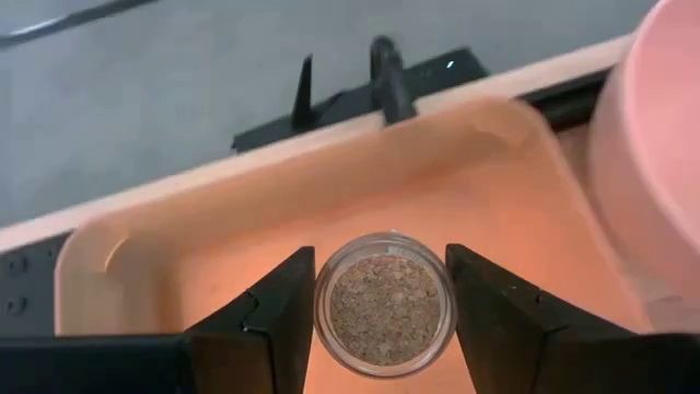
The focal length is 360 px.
point x=212, y=125/point x=79, y=331 farther from lens: point x=212, y=125
point x=106, y=292 distance from lens (inches): 5.9
depth reading for point x=493, y=334 (inches): 3.0
distance from point x=657, y=204 to point x=106, y=292 (inches): 8.1
distance camera to point x=77, y=74 (inches): 48.0
